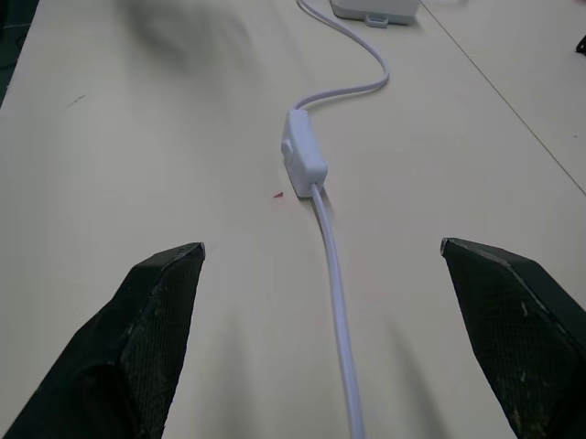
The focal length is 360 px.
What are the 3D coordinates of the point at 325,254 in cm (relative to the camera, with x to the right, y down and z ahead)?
(2.1, 2.0, 20.2)

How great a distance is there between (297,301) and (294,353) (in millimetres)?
26

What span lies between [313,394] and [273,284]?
0.182 feet

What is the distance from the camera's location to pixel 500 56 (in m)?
0.38

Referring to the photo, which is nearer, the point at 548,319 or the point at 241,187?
the point at 548,319

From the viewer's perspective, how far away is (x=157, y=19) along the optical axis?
0.32 metres

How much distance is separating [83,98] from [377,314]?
0.778 ft

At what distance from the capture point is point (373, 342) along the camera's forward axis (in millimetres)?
177

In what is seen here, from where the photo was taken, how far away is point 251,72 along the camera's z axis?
0.29 meters

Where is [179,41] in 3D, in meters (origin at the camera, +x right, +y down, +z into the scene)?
(-0.092, -0.150, 0.303)

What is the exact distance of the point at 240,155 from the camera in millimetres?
237

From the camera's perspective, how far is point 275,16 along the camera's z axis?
0.35m

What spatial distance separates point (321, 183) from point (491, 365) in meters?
0.15

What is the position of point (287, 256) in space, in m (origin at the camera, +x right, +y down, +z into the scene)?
(0.000, 0.020, 0.198)

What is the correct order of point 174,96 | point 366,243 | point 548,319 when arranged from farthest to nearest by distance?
point 174,96 > point 366,243 > point 548,319

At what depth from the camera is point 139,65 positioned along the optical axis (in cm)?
27.6

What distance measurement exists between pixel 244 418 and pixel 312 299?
6.3 centimetres

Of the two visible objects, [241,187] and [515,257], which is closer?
[515,257]

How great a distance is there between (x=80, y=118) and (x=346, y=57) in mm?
227

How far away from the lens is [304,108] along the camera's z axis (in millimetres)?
276

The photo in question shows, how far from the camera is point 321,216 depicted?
21.2cm

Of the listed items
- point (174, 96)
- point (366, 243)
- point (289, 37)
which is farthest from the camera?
point (289, 37)

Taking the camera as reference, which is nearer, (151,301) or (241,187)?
(151,301)
